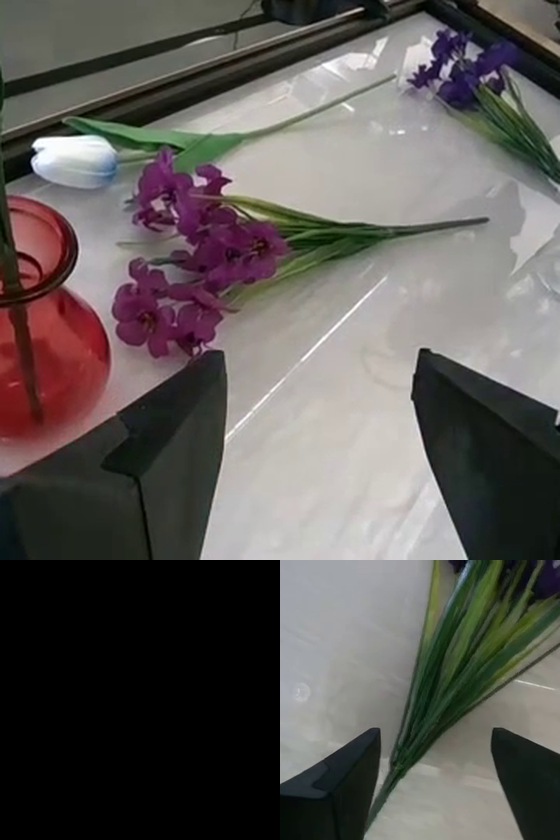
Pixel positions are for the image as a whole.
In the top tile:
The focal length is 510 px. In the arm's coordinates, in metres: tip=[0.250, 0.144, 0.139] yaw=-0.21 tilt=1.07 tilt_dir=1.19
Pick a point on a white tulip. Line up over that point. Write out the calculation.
White tulip: pixel (75, 159)
Going straight down, the gripper lands at: (207, 536)
Error right in the image ≈ -0.098 m
Error up in the image ≈ 0.184 m
Image right, in the arm's axes = (cos(yaw), sin(yaw)) = (cos(-0.21), sin(-0.21)) = (0.978, -0.208)
Image up, in the arm's axes = (-sin(yaw), cos(yaw)) = (0.208, 0.978)
Move = error right × image right + error up × image up = -0.098 × (0.978, -0.208) + 0.184 × (0.208, 0.978) = (-0.058, 0.200) m
Goal = tip + move = (0.250, 0.144) + (-0.058, 0.200) = (0.192, 0.344) m
Distance to move = √((-0.058)² + 0.200²) = 0.208 m
Lined up before the move (within 0.02 m)? 0.208 ≥ 0.02, so no
